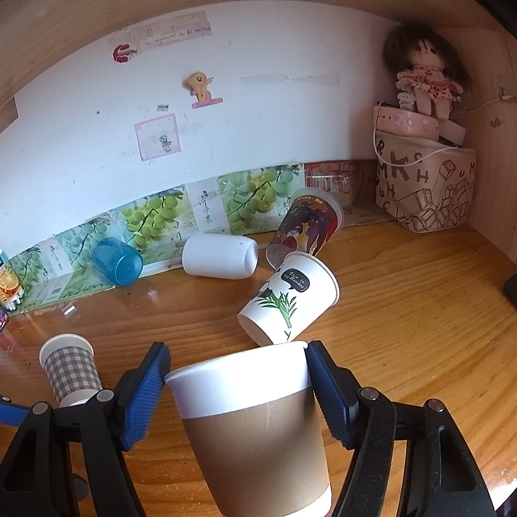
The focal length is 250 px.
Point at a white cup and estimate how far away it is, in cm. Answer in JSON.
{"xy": [302, 289], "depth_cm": 21.1}
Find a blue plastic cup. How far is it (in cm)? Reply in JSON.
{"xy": [120, 263], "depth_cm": 34.2}
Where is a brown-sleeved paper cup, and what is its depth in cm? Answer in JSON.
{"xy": [246, 408], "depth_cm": 7.8}
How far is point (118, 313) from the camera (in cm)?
32.6
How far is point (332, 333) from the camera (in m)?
0.238
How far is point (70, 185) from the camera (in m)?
0.360
